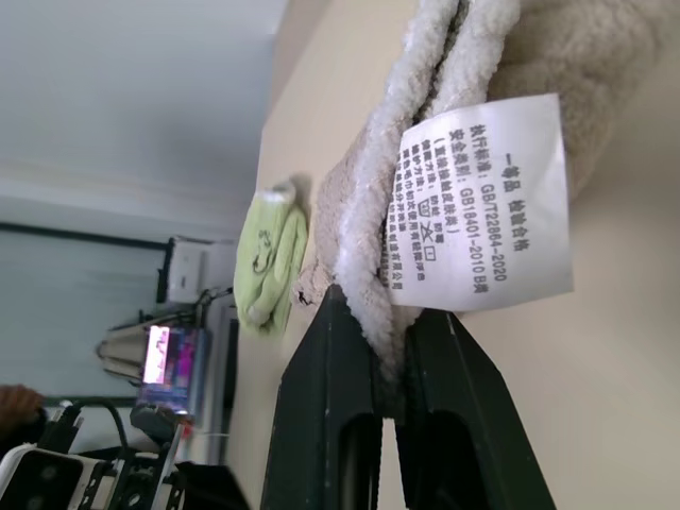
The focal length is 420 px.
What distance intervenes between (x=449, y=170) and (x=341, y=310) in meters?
0.028

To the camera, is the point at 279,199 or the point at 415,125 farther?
the point at 279,199

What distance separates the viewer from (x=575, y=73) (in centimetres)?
7.5

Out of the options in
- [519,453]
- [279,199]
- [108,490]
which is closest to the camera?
[519,453]

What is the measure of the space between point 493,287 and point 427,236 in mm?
12

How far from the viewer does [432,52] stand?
71 mm

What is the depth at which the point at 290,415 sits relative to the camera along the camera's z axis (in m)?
0.060

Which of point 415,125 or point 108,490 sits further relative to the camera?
point 108,490

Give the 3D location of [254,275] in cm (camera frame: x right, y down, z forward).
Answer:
(-9.0, 2.7, 45.2)

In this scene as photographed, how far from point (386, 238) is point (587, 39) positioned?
52 mm

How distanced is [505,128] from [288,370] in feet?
0.157

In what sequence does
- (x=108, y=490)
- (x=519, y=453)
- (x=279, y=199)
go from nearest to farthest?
1. (x=519, y=453)
2. (x=108, y=490)
3. (x=279, y=199)

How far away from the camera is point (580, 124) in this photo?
7.5 cm

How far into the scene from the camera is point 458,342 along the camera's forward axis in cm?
6.6

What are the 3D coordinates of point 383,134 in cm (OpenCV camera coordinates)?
(0.8, -1.9, 7.0)

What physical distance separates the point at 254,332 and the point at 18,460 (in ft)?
0.780

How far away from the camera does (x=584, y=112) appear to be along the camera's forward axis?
7.5cm

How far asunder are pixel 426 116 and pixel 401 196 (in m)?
0.015

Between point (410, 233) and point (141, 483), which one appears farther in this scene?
point (141, 483)

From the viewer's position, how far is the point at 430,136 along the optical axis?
63mm

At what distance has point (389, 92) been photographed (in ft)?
0.237

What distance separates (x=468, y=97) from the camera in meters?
0.065

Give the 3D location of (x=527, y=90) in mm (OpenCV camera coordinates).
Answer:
(34, -29, 75)
